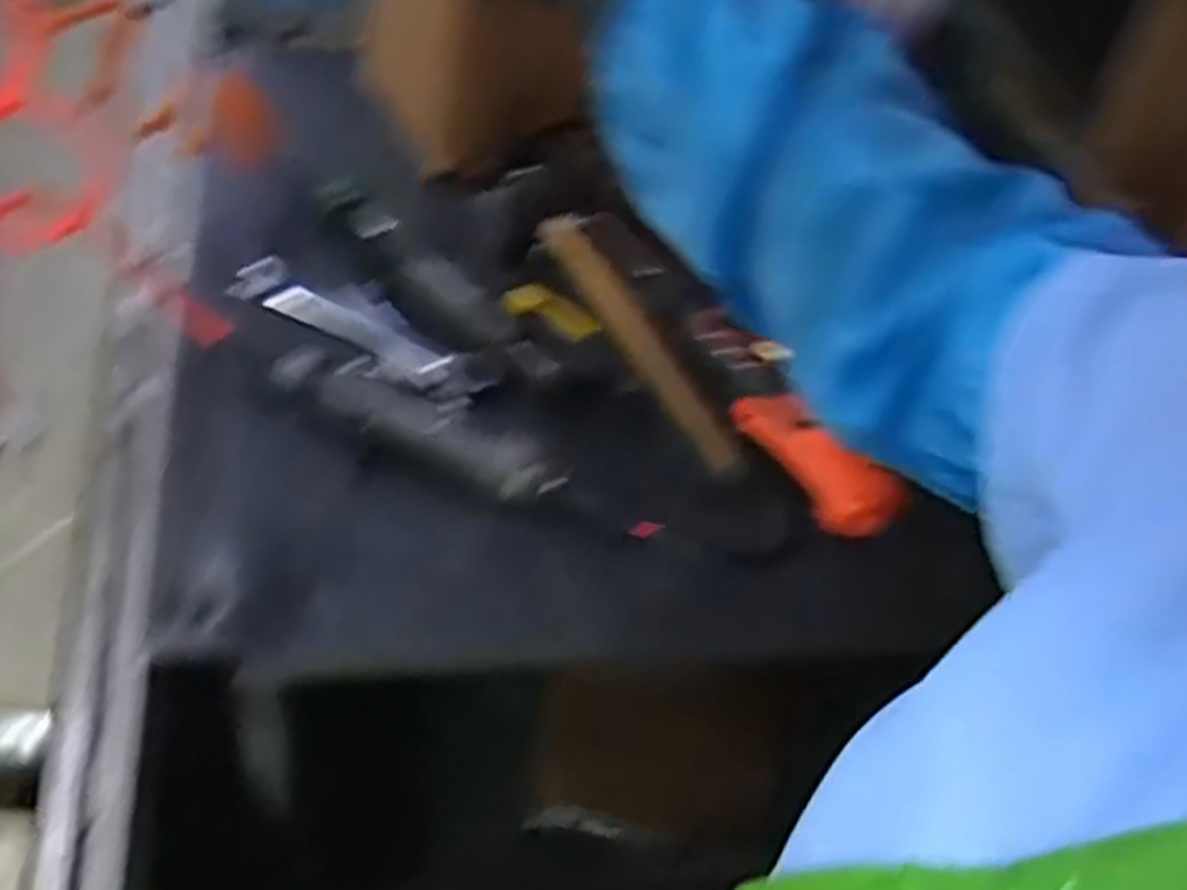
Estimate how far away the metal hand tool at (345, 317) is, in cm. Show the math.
Edges: (244, 265), (483, 388)
Real span across the line of sight ≈ 17.9 cm
Span in pixels = sqrt((483 - 244)^2 + (388 - 265)^2) = 269 px
Focal length ≈ 1070 px
Depth = focal length * real span / span in pixels = 1070 * 17.9 / 269 = 71.2 cm
